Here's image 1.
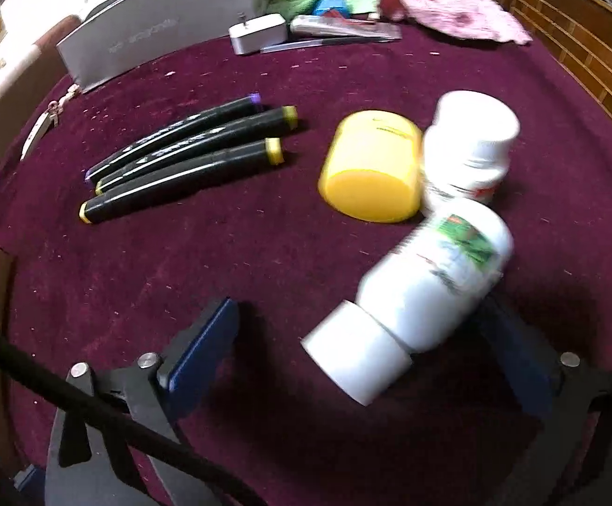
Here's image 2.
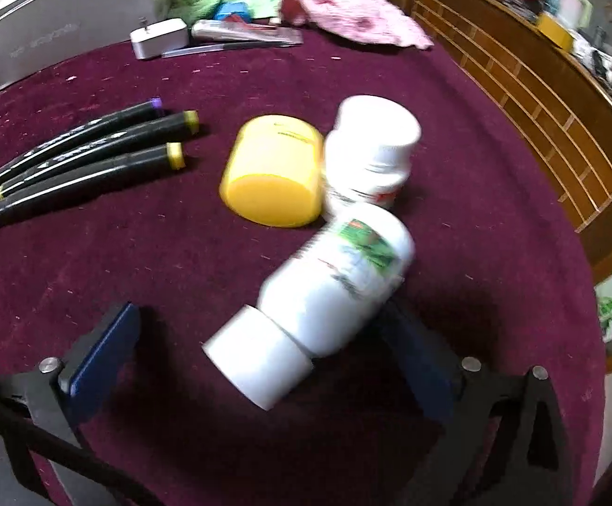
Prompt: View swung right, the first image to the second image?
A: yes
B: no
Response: A

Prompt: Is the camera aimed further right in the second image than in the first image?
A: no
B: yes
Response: B

